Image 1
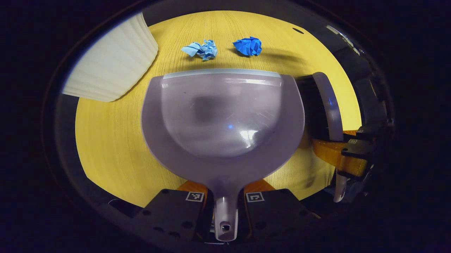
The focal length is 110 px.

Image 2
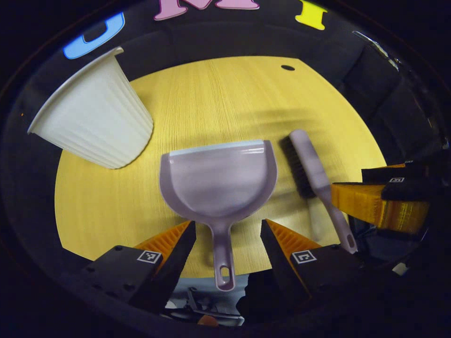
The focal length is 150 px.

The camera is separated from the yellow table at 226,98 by 328 mm.
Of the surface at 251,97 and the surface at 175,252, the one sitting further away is the surface at 251,97.
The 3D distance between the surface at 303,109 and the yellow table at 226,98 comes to 191 mm.
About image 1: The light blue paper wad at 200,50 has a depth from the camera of 132 mm.
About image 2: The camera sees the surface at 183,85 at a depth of 365 mm.
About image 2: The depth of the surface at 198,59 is 424 mm.
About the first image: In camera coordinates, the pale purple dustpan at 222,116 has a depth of 145 mm.
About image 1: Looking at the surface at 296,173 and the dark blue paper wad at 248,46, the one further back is the surface at 296,173.
